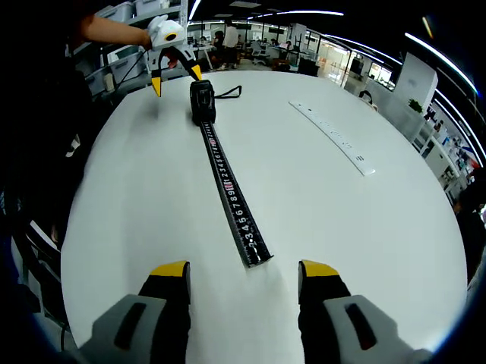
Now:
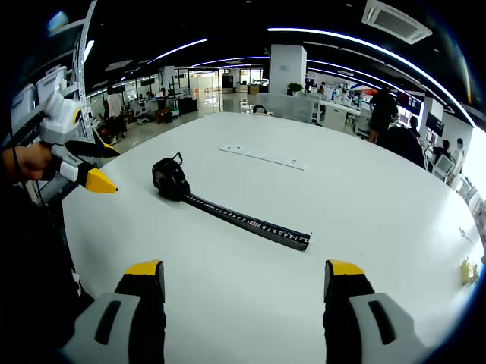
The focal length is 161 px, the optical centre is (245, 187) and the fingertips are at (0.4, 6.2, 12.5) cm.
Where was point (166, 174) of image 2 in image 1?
[194, 92]
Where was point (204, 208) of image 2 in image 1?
[206, 143]
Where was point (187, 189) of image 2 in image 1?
[210, 118]
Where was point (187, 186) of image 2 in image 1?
[213, 115]
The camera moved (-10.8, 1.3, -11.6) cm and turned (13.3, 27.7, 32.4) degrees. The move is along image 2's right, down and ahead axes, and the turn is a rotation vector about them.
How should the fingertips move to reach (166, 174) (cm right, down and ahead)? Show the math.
In image 1: (194, 92)
Lens distortion: too large to triangulate
Depth by eye ~ 30.6 cm
Right of the camera ~ -16.5 cm
Down from the camera ~ -2.8 cm
Offset = (right, down, depth) - fingertips = (-16.5, -2.8, 30.6) - (0.4, 6.2, 12.5) = (-16.9, -9.0, 18.1) cm
Would closing now pinch that exact spot? no
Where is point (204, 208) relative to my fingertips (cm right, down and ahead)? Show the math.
In image 1: (206, 143)
Lens distortion: small
Corrected for the turn = (206, 143) rotated by (-13.3, -27.7, -32.4) degrees = (96, 234)
Disparity in x = 96 - 204 = -108 px
Pixels from centre = 96 - 245 = -149 px
Depth = (focal length * move right - pixels from centre * move ahead) / disparity = (161 * (-10.8) - (-149) * (-11.6)) / (-108) = (-1738.8 - 1728.4) / (-108) = -3467.2 / (-108) = 32.1 cm
Right of the camera ~ -8.5 cm
Down from the camera ~ 4.4 cm
Offset = (right, down, depth) - fingertips = (-8.5, 4.4, 32.1) - (0.4, 6.2, 12.5) = (-8.9, -1.8, 19.6) cm
Would closing now pinch that exact spot? no
